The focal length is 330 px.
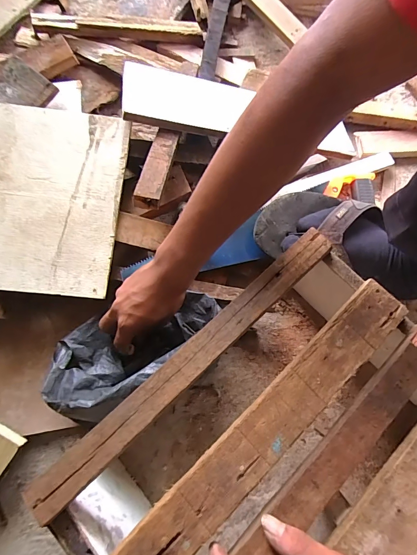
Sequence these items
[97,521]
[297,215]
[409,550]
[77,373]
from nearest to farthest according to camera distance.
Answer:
[409,550] < [97,521] < [77,373] < [297,215]

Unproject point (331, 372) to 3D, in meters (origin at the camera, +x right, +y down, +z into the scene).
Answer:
(0.117, 0.088, 0.304)

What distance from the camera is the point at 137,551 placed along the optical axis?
0.274m

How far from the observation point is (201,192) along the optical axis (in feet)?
1.041

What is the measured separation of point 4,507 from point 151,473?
7.06 inches

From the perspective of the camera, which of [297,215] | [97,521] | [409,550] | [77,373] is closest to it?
[409,550]

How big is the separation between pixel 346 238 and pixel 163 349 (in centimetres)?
29.1

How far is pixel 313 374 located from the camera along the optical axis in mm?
305

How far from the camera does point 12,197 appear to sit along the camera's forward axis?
46.0 centimetres

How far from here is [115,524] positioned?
1.114 feet

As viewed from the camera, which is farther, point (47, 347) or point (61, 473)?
point (47, 347)

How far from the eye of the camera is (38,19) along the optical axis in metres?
0.577

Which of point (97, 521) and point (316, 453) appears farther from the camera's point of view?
point (97, 521)

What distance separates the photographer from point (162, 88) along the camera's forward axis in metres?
0.548

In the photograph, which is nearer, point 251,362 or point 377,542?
point 377,542

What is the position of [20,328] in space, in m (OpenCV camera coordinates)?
(-0.264, 0.071, 0.493)

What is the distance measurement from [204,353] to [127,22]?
64.6 cm

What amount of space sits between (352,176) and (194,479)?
1.612ft

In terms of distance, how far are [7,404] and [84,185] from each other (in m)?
0.310

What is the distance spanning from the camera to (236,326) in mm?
326

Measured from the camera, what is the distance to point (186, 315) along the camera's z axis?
0.443 meters

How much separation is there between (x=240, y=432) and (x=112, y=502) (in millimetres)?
172

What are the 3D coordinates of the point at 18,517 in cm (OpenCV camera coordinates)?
(-22.7, 29.0, 43.3)
